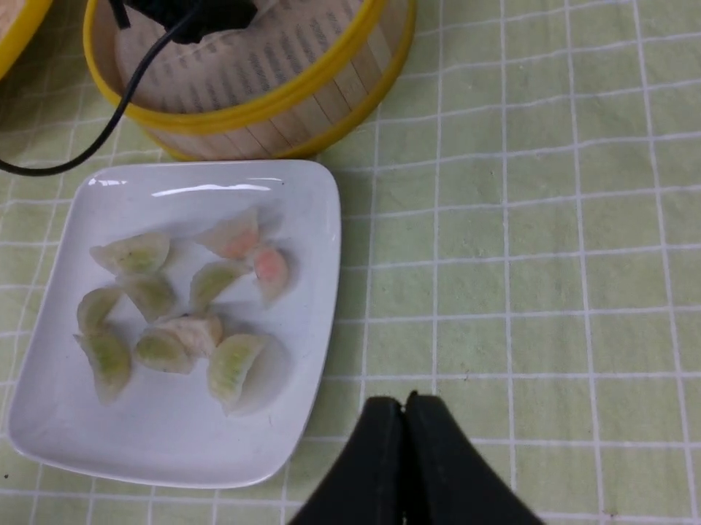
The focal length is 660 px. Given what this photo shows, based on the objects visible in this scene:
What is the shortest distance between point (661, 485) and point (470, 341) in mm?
134

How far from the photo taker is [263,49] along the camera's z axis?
1.769 ft

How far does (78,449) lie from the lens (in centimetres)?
47.7

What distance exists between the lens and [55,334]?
20.23 inches

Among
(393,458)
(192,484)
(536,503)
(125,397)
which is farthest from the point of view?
(125,397)

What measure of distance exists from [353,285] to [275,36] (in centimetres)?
22.2

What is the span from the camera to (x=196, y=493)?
1.448 feet

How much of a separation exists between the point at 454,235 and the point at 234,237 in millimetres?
158

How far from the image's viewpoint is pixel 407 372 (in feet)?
1.40

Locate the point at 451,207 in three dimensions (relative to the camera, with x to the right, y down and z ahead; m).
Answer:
(0.070, -0.038, 0.459)

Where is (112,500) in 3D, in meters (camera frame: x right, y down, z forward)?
(-0.162, 0.163, 0.459)

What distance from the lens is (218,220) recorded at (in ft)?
1.67

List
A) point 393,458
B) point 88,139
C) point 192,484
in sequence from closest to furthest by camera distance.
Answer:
point 393,458, point 192,484, point 88,139

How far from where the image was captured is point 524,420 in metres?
0.39

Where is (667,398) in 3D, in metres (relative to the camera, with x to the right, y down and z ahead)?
(0.180, 0.077, 0.369)

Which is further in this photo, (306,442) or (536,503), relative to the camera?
(306,442)

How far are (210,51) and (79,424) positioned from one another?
310mm

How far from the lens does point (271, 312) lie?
0.47m

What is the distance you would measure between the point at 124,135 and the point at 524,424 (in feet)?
1.35

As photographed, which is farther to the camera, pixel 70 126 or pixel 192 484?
pixel 70 126

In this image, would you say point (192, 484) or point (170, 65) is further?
point (170, 65)

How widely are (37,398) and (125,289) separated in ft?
0.33

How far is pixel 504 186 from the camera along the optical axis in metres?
0.45
